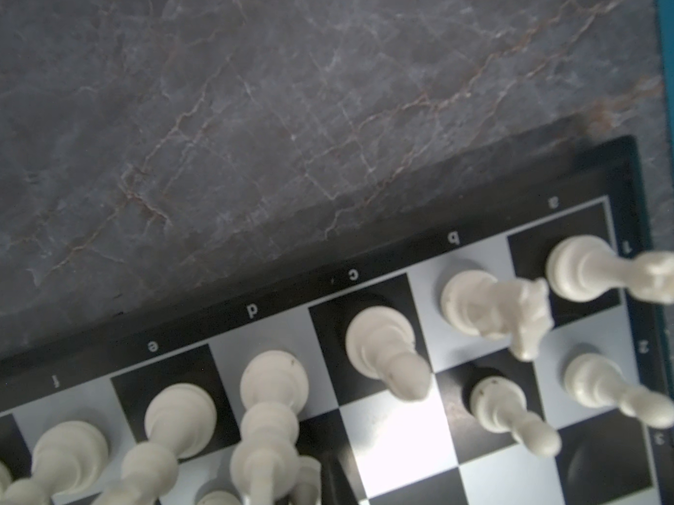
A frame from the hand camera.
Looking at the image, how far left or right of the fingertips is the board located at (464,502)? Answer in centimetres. 5.3 right
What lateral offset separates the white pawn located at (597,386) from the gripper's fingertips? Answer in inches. 3.4 right
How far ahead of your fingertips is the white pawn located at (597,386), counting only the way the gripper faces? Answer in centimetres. 1.1
